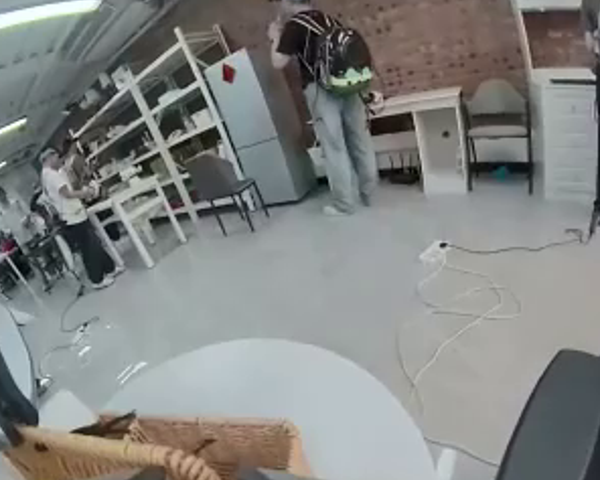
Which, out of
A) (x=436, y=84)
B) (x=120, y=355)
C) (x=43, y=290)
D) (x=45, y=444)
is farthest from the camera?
(x=43, y=290)

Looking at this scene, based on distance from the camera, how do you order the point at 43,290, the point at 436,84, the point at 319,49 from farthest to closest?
the point at 43,290, the point at 436,84, the point at 319,49

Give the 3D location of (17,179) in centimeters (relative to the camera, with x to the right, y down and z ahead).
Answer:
(-554.6, -163.8, 466.8)

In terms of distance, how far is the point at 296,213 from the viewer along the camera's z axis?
3.057 m

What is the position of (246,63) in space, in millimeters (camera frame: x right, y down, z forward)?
(-401, -1624, 2738)

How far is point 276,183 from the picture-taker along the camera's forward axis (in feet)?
10.726

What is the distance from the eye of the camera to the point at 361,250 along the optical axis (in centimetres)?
212.2

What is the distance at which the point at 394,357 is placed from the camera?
1252 mm

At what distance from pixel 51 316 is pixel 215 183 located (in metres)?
2.284

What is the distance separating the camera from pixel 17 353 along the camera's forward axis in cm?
12.1

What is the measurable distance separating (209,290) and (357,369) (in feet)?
6.278

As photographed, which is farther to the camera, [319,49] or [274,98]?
[274,98]

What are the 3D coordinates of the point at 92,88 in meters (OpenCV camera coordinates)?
(-2.825, -2.442, 3.796)

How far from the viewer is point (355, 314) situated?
61.07 inches

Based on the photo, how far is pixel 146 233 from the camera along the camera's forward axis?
12.327 feet

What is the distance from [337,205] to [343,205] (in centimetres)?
6.4

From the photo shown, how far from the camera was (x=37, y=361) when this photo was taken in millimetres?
1767

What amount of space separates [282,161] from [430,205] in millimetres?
1420

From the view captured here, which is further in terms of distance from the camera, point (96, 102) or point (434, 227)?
point (96, 102)

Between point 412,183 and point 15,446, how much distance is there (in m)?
3.203

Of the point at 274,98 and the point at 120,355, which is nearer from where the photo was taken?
the point at 120,355

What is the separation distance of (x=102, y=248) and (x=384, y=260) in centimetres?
287.8

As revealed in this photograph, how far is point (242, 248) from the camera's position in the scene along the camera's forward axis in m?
2.671
